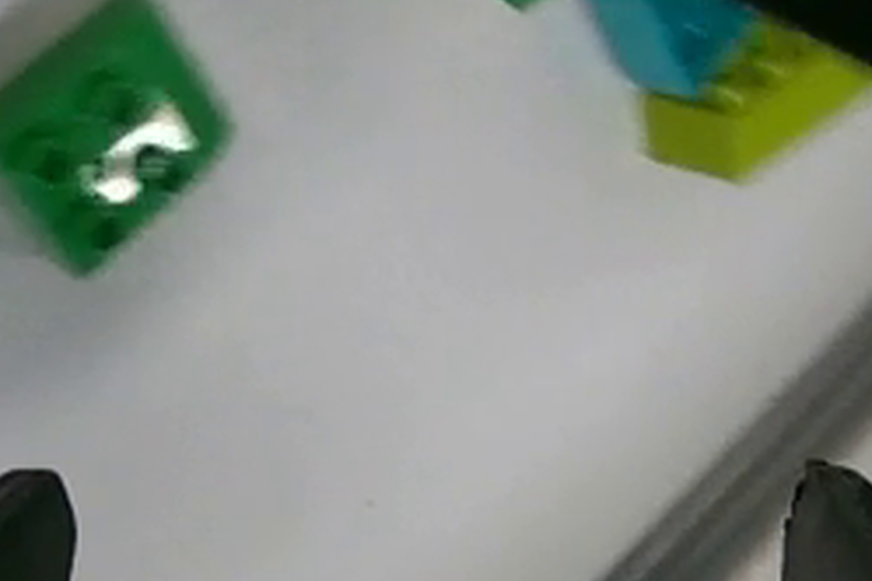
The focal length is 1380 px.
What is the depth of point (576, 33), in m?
0.334
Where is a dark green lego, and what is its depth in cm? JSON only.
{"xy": [110, 120], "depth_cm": 24.1}
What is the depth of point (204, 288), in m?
0.289
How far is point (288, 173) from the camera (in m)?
0.294
